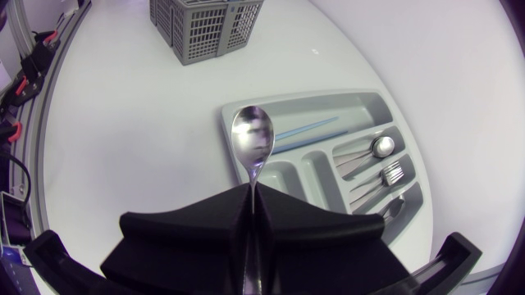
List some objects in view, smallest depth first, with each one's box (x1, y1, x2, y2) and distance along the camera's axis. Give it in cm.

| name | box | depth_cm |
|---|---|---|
| gray plastic basket | [150, 0, 263, 65] | 23.5 |
| gray cutlery tray | [221, 90, 423, 243] | 25.4 |
| blue chopstick | [272, 130, 348, 155] | 26.5 |
| silver fork | [350, 161, 404, 214] | 30.6 |

